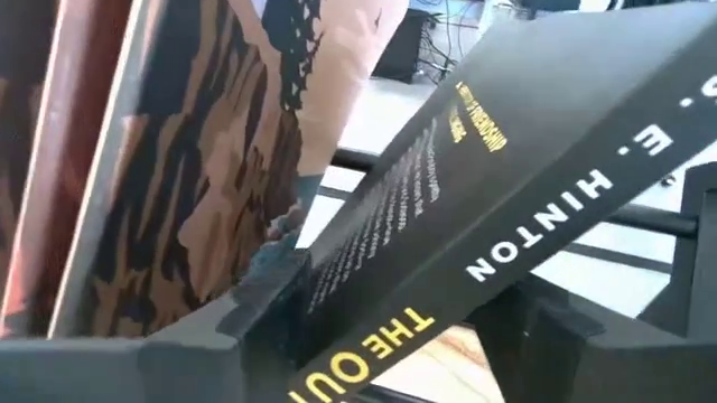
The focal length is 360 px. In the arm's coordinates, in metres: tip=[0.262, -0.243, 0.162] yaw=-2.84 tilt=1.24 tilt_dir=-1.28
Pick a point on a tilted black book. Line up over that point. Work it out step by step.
Tilted black book: at (471, 236)
Where the gripper would land: (392, 264)
Gap right in the image: about 0.010 m
Gap up in the image: about -0.024 m (measured parallel to the ground, though from here the point appears above the landing spot)
Image right, in the arm's axes = (cos(yaw), sin(yaw)) = (cos(-2.84), sin(-2.84)) = (-0.955, -0.297)
Image up, in the arm's axes = (-sin(yaw), cos(yaw)) = (0.297, -0.955)
Move = gap right * image right + gap up * image up = 0.010 * (-0.955, -0.297) + (-0.024) * (0.297, -0.955) = (-0.017, 0.020) m
Goal = tip + move = (0.262, -0.243) + (-0.017, 0.020) = (0.245, -0.223) m
Distance to move = sqrt((-0.017)^2 + 0.020^2) = 0.026 m
Already lined up (within 0.02 m)? 0.026 >= 0.02, so no
